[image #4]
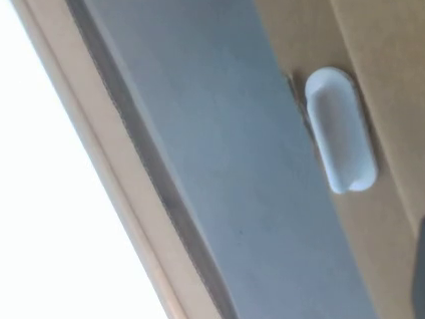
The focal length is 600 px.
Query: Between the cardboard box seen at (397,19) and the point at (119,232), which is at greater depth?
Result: the point at (119,232)
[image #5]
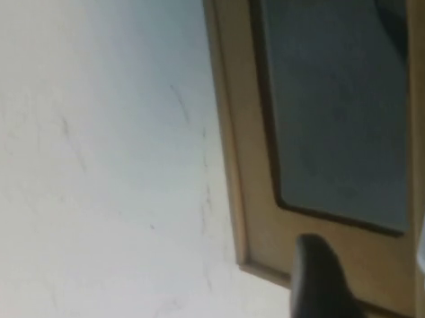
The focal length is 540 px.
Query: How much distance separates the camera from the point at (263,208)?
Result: 32.4 cm
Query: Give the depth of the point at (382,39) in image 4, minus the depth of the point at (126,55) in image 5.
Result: -14.5 cm
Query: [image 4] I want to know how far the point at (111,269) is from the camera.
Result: 26.6 cm
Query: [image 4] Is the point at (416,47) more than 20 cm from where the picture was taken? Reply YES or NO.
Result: NO
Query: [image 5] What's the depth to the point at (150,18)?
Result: 26.9 cm
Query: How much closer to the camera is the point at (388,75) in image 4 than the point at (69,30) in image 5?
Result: 11.9 cm
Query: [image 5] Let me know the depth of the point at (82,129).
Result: 24.8 cm
